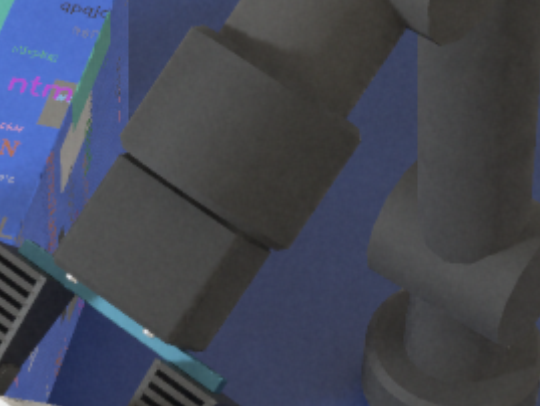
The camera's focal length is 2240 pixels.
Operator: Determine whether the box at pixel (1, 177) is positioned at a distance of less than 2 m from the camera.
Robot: Yep
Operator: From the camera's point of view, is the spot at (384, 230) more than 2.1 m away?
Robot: Nope
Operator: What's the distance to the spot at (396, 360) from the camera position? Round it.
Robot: 1.12 m
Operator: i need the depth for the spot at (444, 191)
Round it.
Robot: 1.00 m
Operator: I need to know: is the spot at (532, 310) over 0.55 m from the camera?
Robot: Yep
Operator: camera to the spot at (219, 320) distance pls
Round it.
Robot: 0.78 m
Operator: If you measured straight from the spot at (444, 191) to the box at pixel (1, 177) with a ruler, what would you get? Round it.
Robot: 0.20 m
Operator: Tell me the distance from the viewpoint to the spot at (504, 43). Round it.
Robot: 0.91 m
